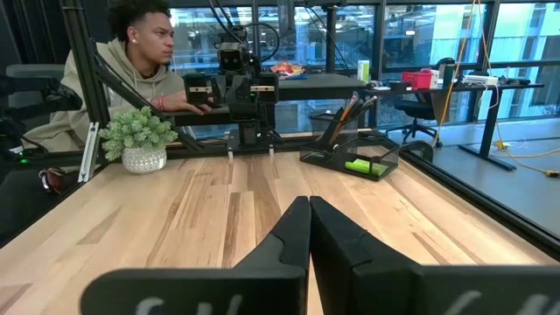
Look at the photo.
[INFO] the spot at x=54, y=239 camera distance (cm): 41.2
[INFO] farther object (the spot at x=321, y=202 | the spot at x=304, y=143): spot at x=304, y=143
[INFO] depth of the spot at x=507, y=46 (cm): 358.9
